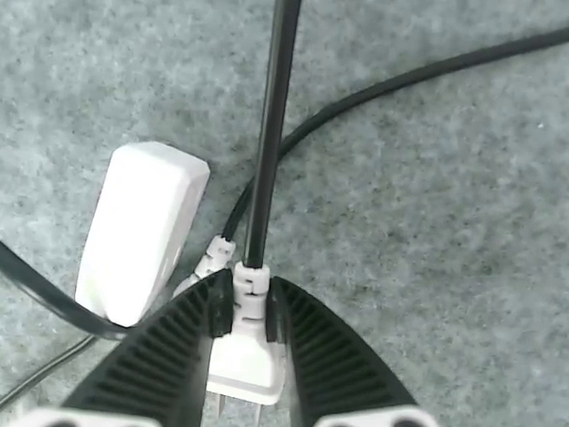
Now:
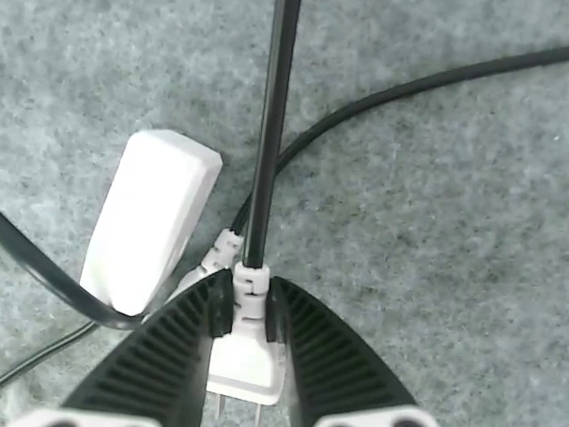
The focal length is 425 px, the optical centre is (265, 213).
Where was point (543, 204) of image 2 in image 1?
[532, 192]
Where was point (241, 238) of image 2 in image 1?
[233, 244]
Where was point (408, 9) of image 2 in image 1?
[383, 8]
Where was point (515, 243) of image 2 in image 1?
[506, 234]
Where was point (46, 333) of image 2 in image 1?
[50, 347]
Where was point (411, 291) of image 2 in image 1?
[406, 287]
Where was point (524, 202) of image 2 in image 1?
[513, 191]
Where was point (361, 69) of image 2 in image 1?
[339, 70]
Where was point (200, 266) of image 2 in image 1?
[194, 274]
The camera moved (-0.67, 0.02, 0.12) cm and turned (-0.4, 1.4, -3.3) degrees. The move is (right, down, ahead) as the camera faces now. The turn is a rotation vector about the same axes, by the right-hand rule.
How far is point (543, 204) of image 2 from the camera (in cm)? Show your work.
Same point in image 1: (532, 192)
Lens distortion: small
Corrected for the turn = (532, 192) rotated by (0.4, -1.4, 3.3) degrees = (519, 204)
Disparity in x = 519 - 543 = -24 px
Pixels from centre = 519 - 265 = 254 px
Depth = (focal length · move right - pixels from centre · move ahead) / disparity = (425 · (-0.67) - 254 · 0.12) / (-24) = (-284.75 - 30.48) / (-24) = -315.23 / (-24) = 13.1 cm
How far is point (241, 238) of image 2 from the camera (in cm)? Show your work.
Same point in image 1: (233, 244)
Lens distortion: small
Corrected for the turn = (233, 244) rotated by (0.4, -1.4, 3.3) degrees = (221, 239)
Disparity in x = 221 - 241 = -20 px
Pixels from centre = 221 - 265 = -44 px
Depth = (focal length · move right - pixels from centre · move ahead) / disparity = (425 · (-0.67) - (-44) · 0.12) / (-20) = (-284.75 - (-5.28)) / (-20) = -279.47 / (-20) = 14.0 cm
